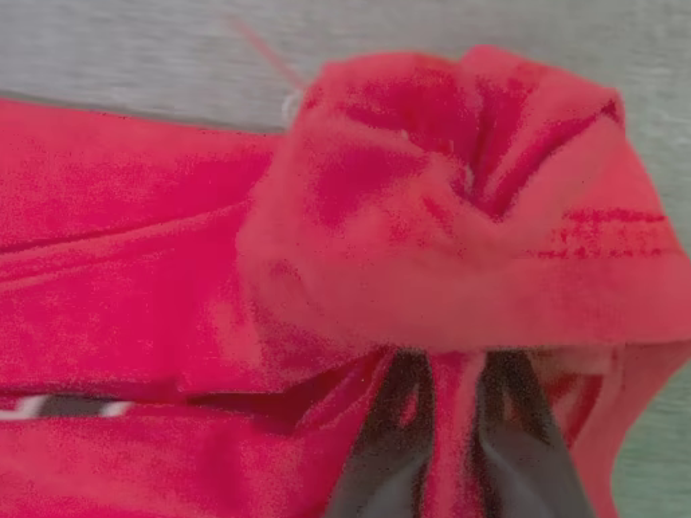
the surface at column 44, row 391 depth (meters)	0.163
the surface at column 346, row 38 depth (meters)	0.157
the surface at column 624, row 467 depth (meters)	0.139
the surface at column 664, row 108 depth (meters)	0.140
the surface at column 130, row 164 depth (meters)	0.164
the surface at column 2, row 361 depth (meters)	0.163
